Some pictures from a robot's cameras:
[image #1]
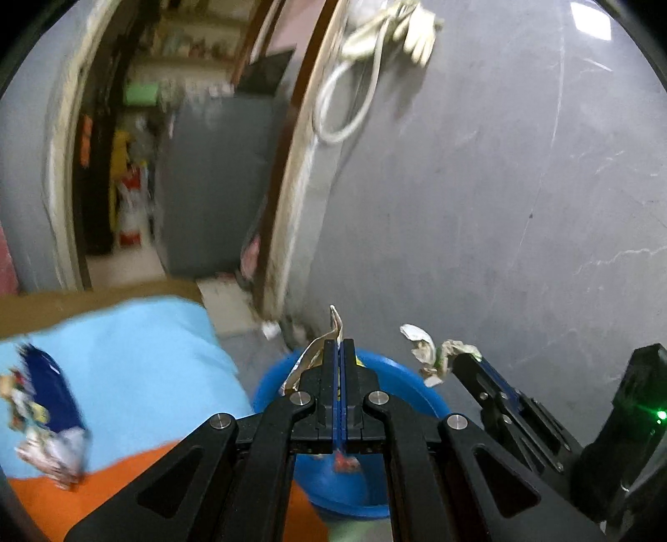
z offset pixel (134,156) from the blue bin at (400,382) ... 24.8 inches.
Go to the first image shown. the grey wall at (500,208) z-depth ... 17.3 inches.
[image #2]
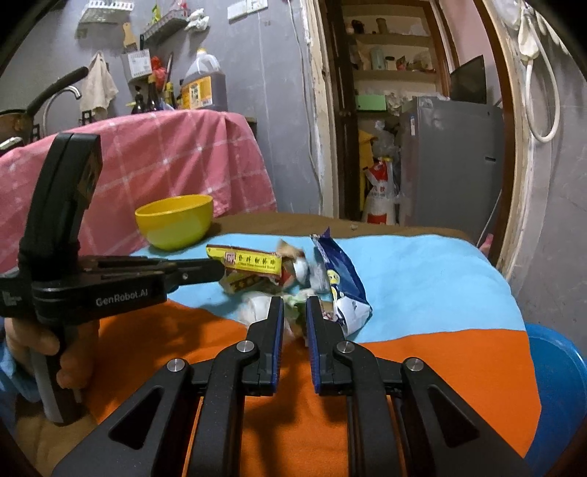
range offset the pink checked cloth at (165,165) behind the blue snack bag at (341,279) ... 8.4 inches.
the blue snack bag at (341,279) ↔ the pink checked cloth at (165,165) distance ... 16.1 inches.
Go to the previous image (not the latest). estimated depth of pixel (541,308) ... 15.6 inches.
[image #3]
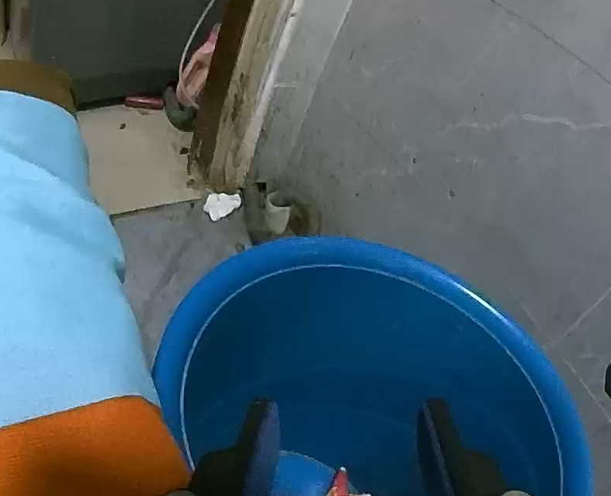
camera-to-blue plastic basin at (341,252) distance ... 13.2 inches.
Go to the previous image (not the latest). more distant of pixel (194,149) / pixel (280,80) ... Pixel (280,80).
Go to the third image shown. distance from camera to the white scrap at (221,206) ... 37.2 inches.
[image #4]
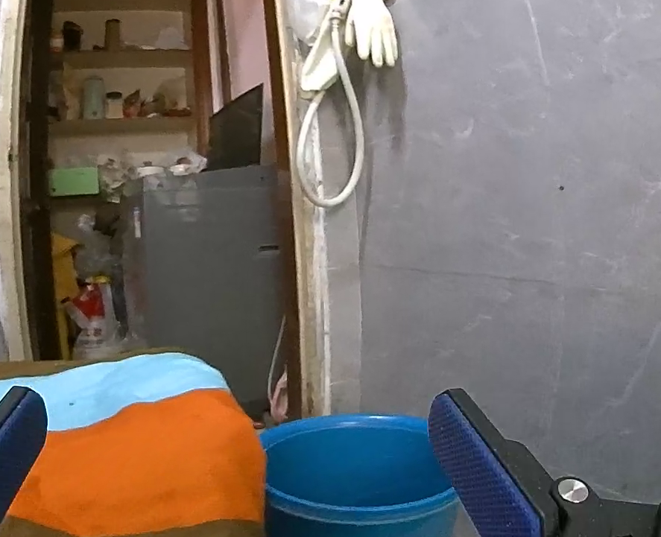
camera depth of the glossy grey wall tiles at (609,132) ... 21.2 inches.
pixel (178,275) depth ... 52.2 inches.
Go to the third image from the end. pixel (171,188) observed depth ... 16.3 inches.
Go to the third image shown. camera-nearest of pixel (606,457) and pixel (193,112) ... Pixel (606,457).
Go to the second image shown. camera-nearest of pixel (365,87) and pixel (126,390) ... Pixel (126,390).
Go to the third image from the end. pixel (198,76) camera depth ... 18.6 inches.
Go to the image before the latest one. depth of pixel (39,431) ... 3.4 inches.
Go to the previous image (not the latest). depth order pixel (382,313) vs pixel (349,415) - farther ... Pixel (349,415).
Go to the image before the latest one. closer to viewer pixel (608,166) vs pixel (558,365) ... Pixel (608,166).
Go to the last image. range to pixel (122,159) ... 81.4 inches.
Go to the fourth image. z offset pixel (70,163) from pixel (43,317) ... 16.6 inches.
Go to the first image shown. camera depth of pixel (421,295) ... 24.5 inches.
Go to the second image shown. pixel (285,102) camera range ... 24.7 inches.
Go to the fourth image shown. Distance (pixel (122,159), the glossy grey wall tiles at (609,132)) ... 83.6 inches.
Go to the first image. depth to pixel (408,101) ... 21.4 inches.
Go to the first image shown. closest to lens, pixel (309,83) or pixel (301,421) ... Pixel (301,421).
